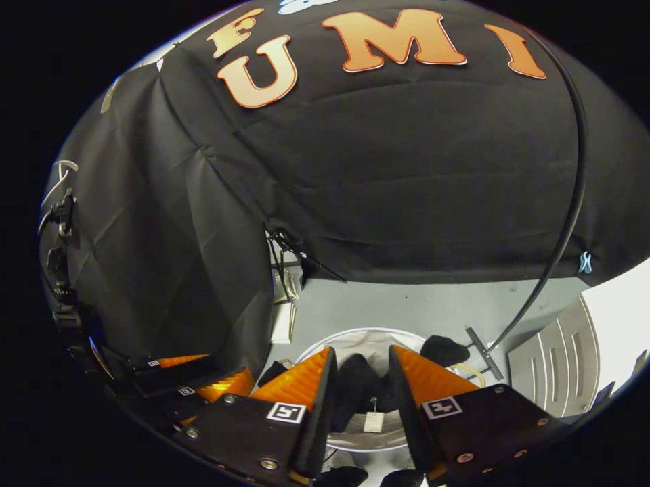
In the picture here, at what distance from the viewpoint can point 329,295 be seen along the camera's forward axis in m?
1.354

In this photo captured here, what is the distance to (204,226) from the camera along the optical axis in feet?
2.900

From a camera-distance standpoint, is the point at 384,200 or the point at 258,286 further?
the point at 258,286

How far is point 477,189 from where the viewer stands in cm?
58.9

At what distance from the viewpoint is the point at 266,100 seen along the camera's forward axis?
0.566m

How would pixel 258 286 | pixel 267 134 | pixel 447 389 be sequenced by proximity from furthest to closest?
pixel 258 286 > pixel 267 134 > pixel 447 389

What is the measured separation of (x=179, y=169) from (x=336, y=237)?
0.812m

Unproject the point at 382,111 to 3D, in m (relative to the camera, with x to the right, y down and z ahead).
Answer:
(0.149, -0.442, 0.505)

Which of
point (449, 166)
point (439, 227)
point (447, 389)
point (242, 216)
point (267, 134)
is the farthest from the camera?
point (242, 216)

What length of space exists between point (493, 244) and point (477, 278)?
347 millimetres

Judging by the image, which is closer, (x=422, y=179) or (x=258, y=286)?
(x=422, y=179)

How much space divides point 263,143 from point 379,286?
1.086 metres

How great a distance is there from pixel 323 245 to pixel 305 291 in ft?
1.680

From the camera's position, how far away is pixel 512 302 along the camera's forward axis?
2.848 ft

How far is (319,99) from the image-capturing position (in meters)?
0.527

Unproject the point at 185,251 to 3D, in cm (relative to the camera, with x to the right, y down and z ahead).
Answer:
(-66.7, 3.9, 86.9)

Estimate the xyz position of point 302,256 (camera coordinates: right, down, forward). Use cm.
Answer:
(-12.0, 7.6, 116.1)

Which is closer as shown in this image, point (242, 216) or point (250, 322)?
point (242, 216)

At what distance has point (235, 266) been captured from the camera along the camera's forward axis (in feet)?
3.400

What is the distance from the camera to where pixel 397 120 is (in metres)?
0.513

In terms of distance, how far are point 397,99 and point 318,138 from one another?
0.966ft

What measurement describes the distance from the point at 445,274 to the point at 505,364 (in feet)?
2.259

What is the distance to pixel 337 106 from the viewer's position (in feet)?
1.748
